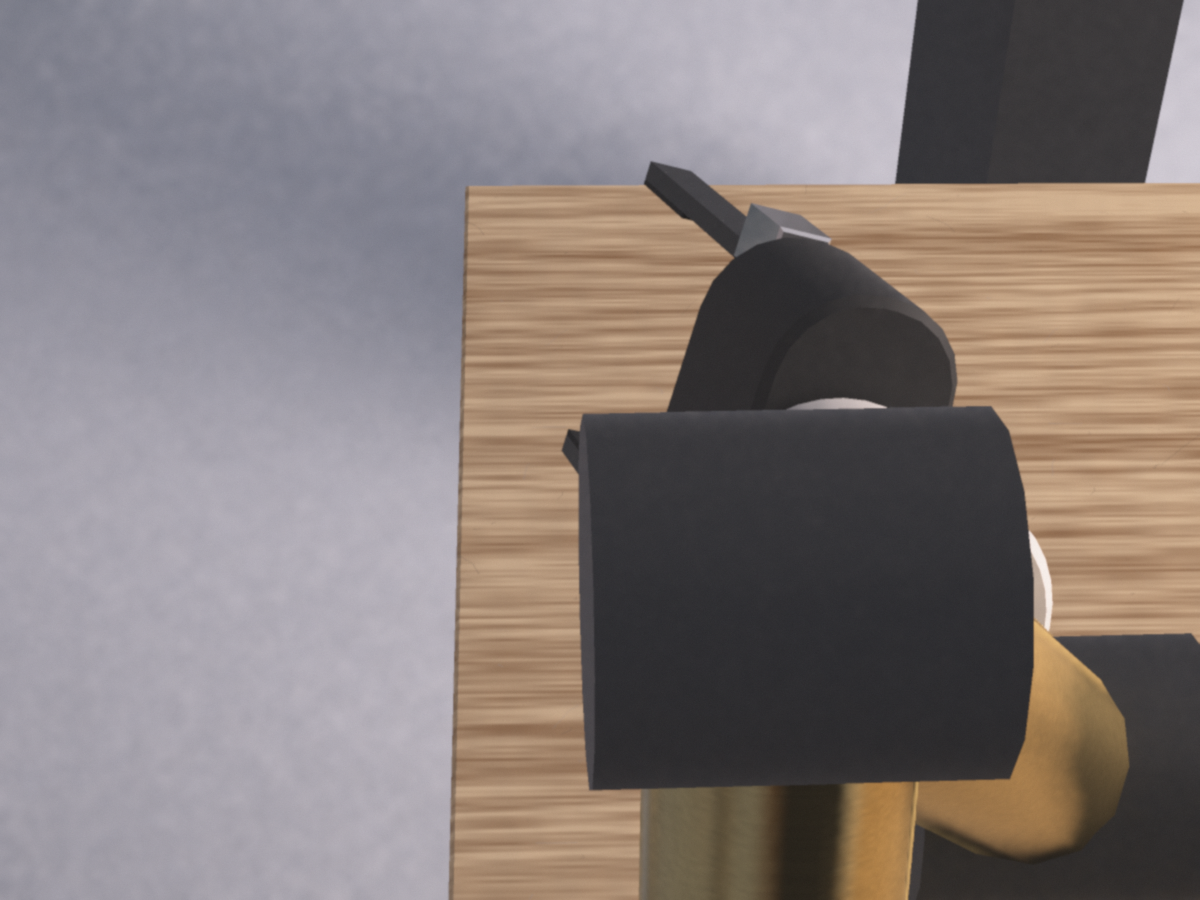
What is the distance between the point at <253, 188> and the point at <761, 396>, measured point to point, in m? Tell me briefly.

approx 1.834 metres

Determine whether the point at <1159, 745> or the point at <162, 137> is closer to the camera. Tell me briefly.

It's the point at <1159, 745>.

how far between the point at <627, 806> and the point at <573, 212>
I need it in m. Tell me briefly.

Just about 0.381 metres.

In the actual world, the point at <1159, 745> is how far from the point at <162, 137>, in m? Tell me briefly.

Close to 2.086 metres.

